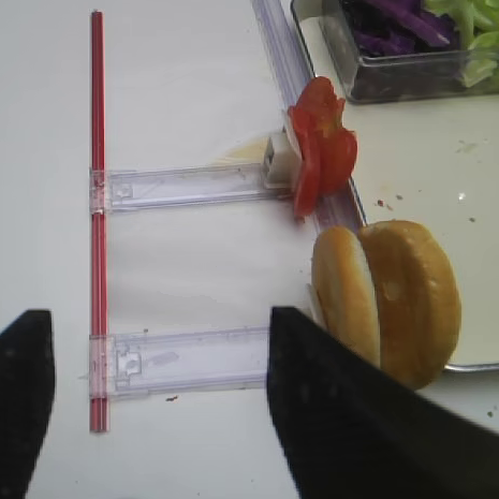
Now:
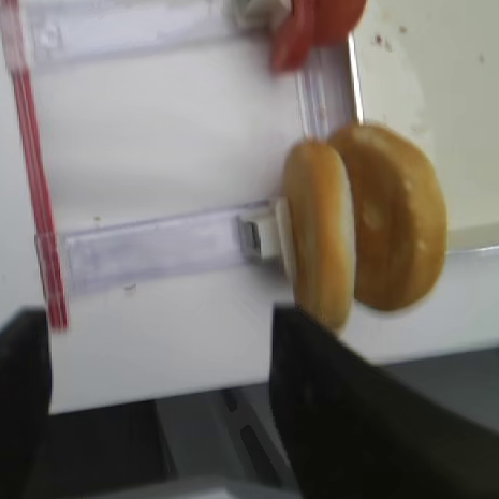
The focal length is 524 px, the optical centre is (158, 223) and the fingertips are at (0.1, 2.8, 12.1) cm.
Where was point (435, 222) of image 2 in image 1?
[440, 266]
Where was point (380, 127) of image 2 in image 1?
[383, 220]
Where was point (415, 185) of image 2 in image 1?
[415, 239]
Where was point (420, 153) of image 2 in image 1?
[415, 223]
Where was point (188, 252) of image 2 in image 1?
[228, 366]
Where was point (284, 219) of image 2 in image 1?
[313, 300]
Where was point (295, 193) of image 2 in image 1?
[319, 268]
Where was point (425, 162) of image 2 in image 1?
[422, 227]
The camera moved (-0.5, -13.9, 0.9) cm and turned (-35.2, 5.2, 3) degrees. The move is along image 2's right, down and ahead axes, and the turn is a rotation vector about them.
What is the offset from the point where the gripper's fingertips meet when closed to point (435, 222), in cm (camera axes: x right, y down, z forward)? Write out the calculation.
In image 1: (440, 266)
Lens distortion: small
Corrected for the turn = (440, 266) rotated by (35.2, -5.2, -3) degrees = (413, -96)
Parallax in y = -96 - 222 = -318 px
Pixels from centre = -96 - 223 = -319 px
Depth = (focal length × move down - pixels from centre × move ahead) / parallax = (524 × (-13.9) - (-319) × 0.9) / (-318) = (-7283.6 - (-287.1)) / (-318) = -6996.5 / (-318) = 22.0 cm
Right of the camera = (x - centre x) × depth / focal length = (435 - 158) × 22.0 / 524 = 11.6 cm
Down from the camera = (y - centre y) × depth / focal length = (222 - 223) × 22.0 / 524 = 0.0 cm
From the fingertips = (right, down, depth) - fingertips = (11.6, 0.0, 22.0) - (0.1, 2.8, 12.1) = (11.5, -2.8, 9.9) cm
Would the fingertips close on that exact spot? no
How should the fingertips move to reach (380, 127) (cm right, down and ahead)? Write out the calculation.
In image 1: (383, 220)
Lens distortion: small
Corrected for the turn = (383, 220) rotated by (35.2, -5.2, -3) degrees = (362, -158)
Parallax in y = -158 - 127 = -285 px
Pixels from centre = -158 - 223 = -381 px
Depth = (focal length × move down - pixels from centre × move ahead) / parallax = (524 × (-13.9) - (-381) × 0.9) / (-285) = (-7283.6 - (-342.9)) / (-285) = -6940.7 / (-285) = 24.4 cm
Right of the camera = (x - centre x) × depth / focal length = (380 - 158) × 24.4 / 524 = 10.3 cm
Down from the camera = (y - centre y) × depth / focal length = (127 - 223) × 24.4 / 524 = -4.5 cm
From the fingertips = (right, down, depth) - fingertips = (10.3, -4.5, 24.4) - (0.1, 2.8, 12.1) = (10.2, -7.3, 12.3) cm
Would the fingertips close on that exact spot? no
